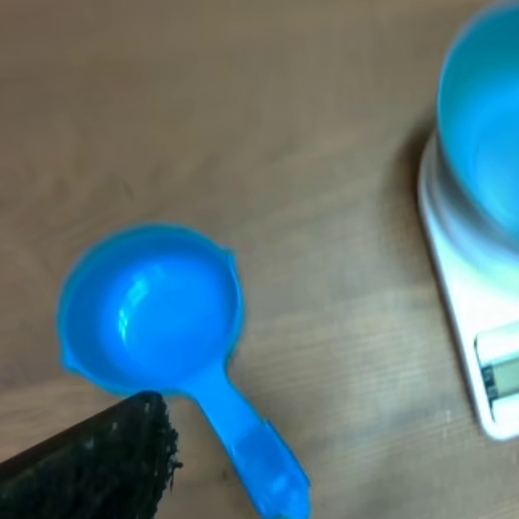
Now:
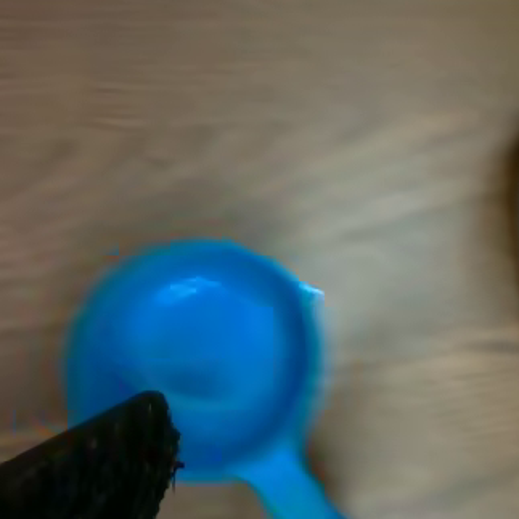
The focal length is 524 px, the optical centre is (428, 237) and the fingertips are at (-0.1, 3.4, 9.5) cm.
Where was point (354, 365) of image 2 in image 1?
[290, 328]
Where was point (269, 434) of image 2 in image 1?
[207, 358]
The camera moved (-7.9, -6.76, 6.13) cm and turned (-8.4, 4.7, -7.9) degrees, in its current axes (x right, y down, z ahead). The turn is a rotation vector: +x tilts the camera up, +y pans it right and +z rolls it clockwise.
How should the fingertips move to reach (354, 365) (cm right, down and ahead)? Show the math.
In image 1: (290, 328)
Lens distortion: small
With the camera's turn undone = (290, 328) rotated by (8.4, -4.7, 7.9) degrees = (239, 229)
Disparity in y = 229 - 365 = -136 px
Pixels from centre = 229 - 237 = -8 px
Depth = (focal length * move down - pixels from centre * move ahead) / disparity = (524 * (-6.76) - (-8) * 6.13) / (-136) = (-3542.24 - (-49.04)) / (-136) = -3493.2 / (-136) = 25.7 cm
Right of the camera = (x - centre x) * depth / focal length = (354 - 428) * 25.7 / 524 = -3.6 cm
Down from the camera = (y - centre y) * depth / focal length = (365 - 237) * 25.7 / 524 = 6.3 cm
From the fingertips = (right, down, depth) - fingertips = (-3.6, 6.3, 25.7) - (-0.1, 3.4, 9.5) = (-3.5, 2.9, 16.2) cm
Between the fingers? no
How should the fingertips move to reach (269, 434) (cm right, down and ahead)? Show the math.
In image 1: (207, 358)
Lens distortion: small
With the camera's turn undone = (207, 358) rotated by (8.4, -4.7, 7.9) degrees = (150, 248)
Disparity in y = 248 - 434 = -186 px
Pixels from centre = 248 - 237 = 11 px
Depth = (focal length * move down - pixels from centre * move ahead) / disparity = (524 * (-6.76) - 11 * 6.13) / (-186) = (-3542.24 - 67.43) / (-186) = -3609.67 / (-186) = 19.4 cm
Right of the camera ~ -6.0 cm
Down from the camera ~ 7.4 cm
From the fingertips = (right, down, depth) - fingertips = (-6.0, 7.4, 19.4) - (-0.1, 3.4, 9.5) = (-5.9, 4.0, 9.9) cm
Between the fingers? no
